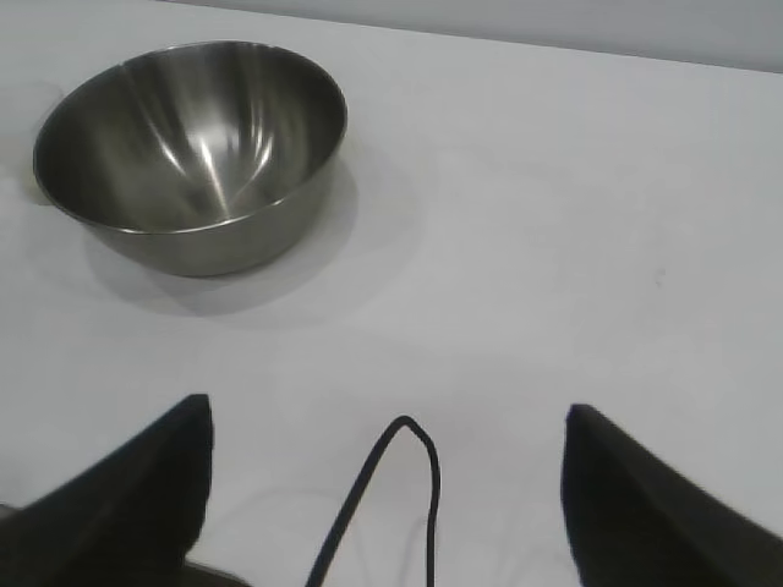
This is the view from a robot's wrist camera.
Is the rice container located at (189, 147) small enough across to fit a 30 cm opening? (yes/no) Yes
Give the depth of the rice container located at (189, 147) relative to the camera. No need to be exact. Approximately 52 cm
